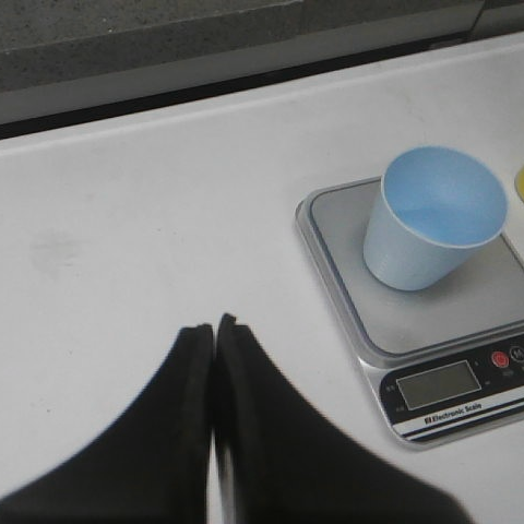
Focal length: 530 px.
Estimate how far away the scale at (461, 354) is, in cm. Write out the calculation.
Physical span ≈ 14.3 cm
Opposite edges: (349, 337), (521, 261)
Apparent span = √((521 - 349)² + (337 - 261)²) = 188 px
Depth = focal length × physical span / apparent span = 530 × 14.3 / 188 = 40.3 cm
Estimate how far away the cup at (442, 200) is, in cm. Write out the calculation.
Physical span ≈ 9.9 cm
Opposite edges: (364, 260), (486, 167)
Apparent span = √((486 - 364)² + (260 - 167)²) = 153 px
Depth = focal length × physical span / apparent span = 530 × 9.9 / 153 = 34.3 cm
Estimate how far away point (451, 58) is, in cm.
56.8
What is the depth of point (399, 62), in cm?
56.3
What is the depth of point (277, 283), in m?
0.424
